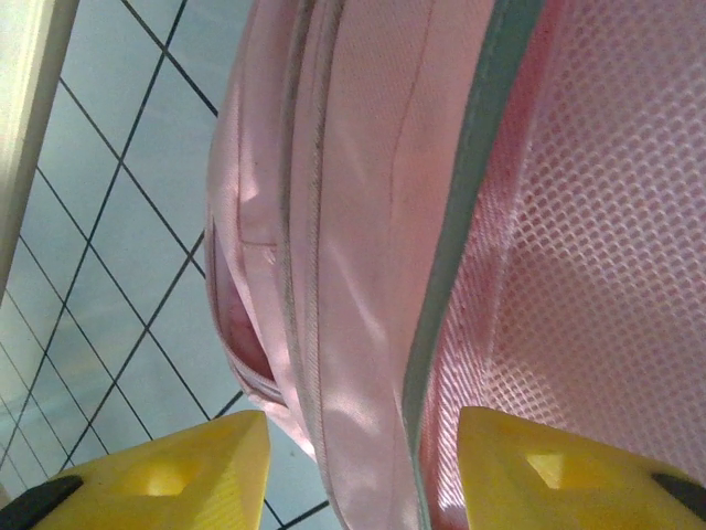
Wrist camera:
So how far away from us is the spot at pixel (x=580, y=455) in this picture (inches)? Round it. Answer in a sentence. The spot at pixel (x=580, y=455) is at a depth of 3 in.
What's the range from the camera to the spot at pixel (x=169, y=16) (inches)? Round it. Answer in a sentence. The estimated depth of the spot at pixel (x=169, y=16) from the camera is 11 in.
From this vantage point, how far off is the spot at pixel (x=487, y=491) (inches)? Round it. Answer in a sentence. The camera sees the spot at pixel (x=487, y=491) at a depth of 3 in.
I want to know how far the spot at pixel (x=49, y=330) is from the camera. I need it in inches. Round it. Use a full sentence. The distance from the camera to the spot at pixel (x=49, y=330) comes out to 19 in.
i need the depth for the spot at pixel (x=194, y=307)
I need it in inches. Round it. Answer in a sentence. Along the camera's viewing axis, the spot at pixel (x=194, y=307) is 13 in out.
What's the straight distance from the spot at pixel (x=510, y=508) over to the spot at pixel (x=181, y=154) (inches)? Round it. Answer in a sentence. Measured in 3D, the distance from the spot at pixel (x=510, y=508) to the spot at pixel (x=181, y=154) is 12 in.
